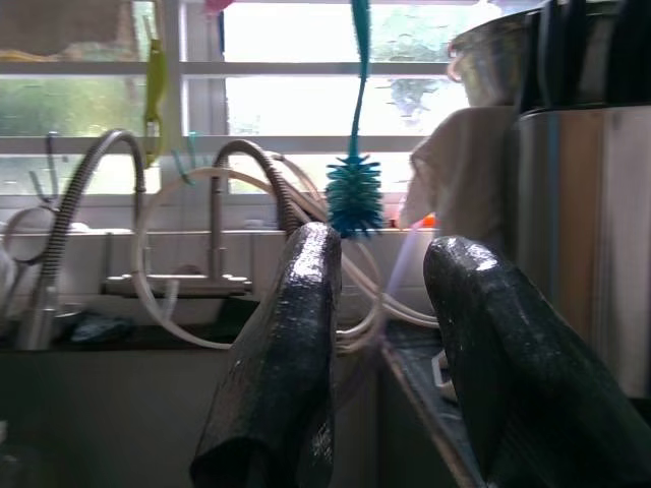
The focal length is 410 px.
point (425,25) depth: 24.8 in.
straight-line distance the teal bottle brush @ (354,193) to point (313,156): 7.5 in.
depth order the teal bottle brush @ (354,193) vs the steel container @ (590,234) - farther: The teal bottle brush.
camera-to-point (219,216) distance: 19.6 in.
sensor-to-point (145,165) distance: 19.8 in.
